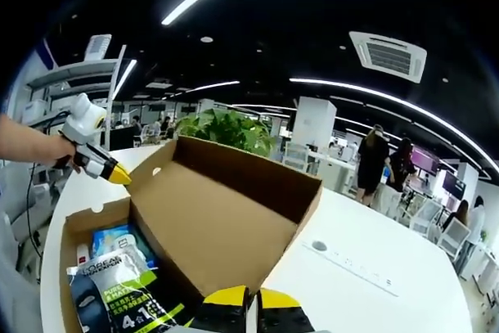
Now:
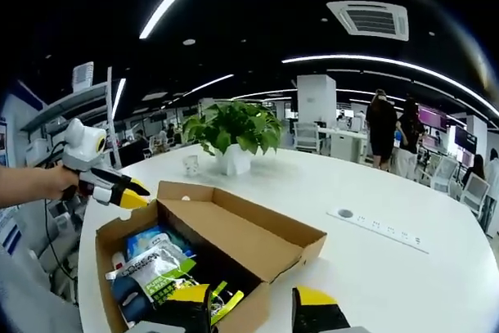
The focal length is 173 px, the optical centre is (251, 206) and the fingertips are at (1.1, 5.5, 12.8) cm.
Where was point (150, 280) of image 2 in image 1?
[109, 286]
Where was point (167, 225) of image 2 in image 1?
[136, 227]
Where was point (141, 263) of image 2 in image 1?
[102, 265]
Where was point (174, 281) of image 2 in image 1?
[133, 293]
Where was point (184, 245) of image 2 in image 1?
[149, 254]
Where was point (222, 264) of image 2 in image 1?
[179, 285]
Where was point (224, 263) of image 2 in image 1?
[182, 284]
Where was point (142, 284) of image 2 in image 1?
[100, 288]
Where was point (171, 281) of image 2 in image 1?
[129, 292]
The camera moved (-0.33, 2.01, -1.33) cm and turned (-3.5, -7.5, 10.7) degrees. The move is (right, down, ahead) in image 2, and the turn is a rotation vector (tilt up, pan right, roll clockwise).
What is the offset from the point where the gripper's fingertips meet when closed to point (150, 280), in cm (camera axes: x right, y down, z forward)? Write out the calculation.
Same point in image 1: (109, 286)
Lens distortion: too large to triangulate
Depth by eye ≈ 17.0 cm
Right of the camera ≈ -12.1 cm
Down from the camera ≈ 9.0 cm
From the fingertips = (right, down, depth) - fingertips = (-12.1, 9.0, 17.0) - (1.1, 5.5, 12.8) = (-13.2, 3.5, 4.2) cm
If I closed now, would that point be between the fingertips? no
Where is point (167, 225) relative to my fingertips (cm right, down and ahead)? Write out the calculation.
Same point in image 1: (136, 227)
Lens distortion: too large to triangulate
Depth by eye ≈ 32.0 cm
Right of the camera ≈ -17.0 cm
Down from the camera ≈ 3.8 cm
From the fingertips = (right, down, depth) - fingertips = (-17.0, 3.8, 32.0) - (1.1, 5.5, 12.8) = (-18.1, -1.7, 19.2) cm
If I closed now, would that point be between the fingertips? no
